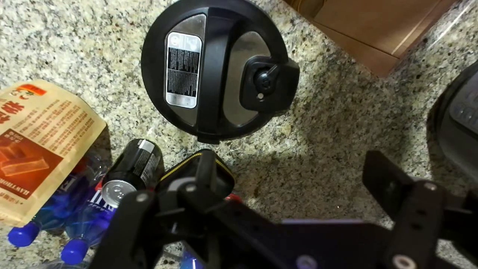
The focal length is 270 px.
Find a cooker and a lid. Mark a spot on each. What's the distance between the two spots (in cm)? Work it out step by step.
Cooker: pixel (461, 119), depth ≈ 39.9 cm
Lid: pixel (216, 75), depth ≈ 38.8 cm
Gap in the image plane ≈ 36.0 cm
Depth gap = 39.9 - 38.8 = 1.1 cm
Distance = sqrt(gap in the image plane^2 + depth gap^2) = sqrt(36.0^2 + 1.1^2) = 36.0 cm
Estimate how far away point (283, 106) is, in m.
0.418
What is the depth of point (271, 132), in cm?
49.7
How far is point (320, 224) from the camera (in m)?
0.096
